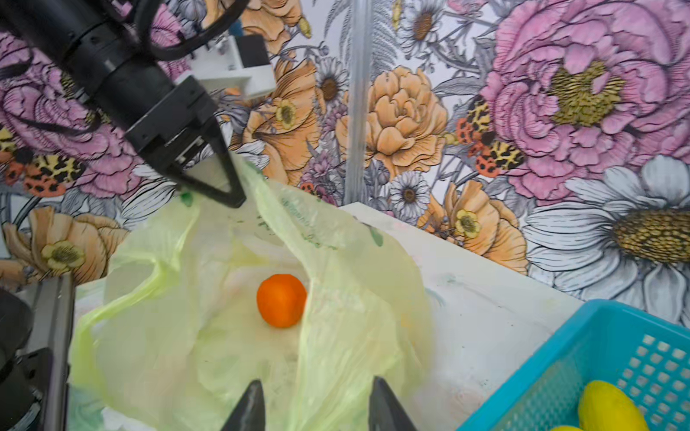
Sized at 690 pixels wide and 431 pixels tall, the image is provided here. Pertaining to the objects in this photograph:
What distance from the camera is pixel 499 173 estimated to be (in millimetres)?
621

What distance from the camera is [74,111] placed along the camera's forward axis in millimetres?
460

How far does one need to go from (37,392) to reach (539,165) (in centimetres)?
80.2

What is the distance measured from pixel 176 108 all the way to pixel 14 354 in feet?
0.929

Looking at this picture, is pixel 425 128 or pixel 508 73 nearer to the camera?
pixel 508 73

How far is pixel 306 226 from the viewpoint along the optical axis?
263 millimetres

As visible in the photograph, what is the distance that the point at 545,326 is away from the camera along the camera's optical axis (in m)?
0.466

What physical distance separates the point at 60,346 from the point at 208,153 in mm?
367

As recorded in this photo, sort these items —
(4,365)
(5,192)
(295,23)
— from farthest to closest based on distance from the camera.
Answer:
(295,23) > (5,192) > (4,365)

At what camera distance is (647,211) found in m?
0.475

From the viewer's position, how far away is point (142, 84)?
0.204 metres

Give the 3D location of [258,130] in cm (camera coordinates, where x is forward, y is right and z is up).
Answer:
(68.7, -21.0, 18.7)

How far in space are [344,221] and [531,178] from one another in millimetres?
455

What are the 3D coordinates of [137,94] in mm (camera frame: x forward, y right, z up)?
(202, -153, 83)

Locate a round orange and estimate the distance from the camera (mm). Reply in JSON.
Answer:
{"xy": [281, 300], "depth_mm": 397}

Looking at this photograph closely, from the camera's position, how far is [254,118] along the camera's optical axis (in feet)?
2.202

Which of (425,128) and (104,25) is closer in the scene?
(104,25)

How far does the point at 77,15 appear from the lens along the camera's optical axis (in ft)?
0.603

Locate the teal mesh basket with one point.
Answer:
(583, 358)
